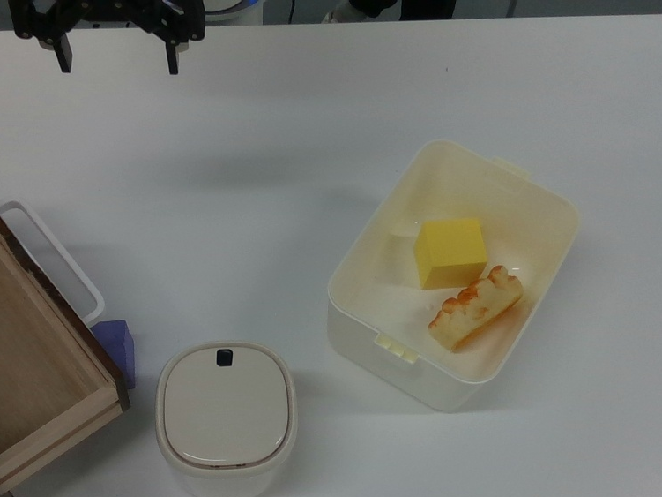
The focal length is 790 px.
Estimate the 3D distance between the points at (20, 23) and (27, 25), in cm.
0.6
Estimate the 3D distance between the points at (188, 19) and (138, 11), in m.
0.039
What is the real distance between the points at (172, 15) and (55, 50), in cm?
10.2
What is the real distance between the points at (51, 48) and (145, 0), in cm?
10.5
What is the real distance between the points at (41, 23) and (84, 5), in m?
0.060
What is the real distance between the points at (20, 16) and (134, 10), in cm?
9.2
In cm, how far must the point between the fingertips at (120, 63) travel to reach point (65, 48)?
4.7
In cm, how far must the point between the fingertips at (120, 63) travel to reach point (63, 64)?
4.9
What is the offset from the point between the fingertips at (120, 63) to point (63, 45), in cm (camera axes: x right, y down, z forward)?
-4.3, -0.7, -2.3
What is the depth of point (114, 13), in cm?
61.1
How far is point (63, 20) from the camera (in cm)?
61.0
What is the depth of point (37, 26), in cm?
63.1
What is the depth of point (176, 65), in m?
0.674
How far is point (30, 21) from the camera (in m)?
0.623
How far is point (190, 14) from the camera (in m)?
0.611
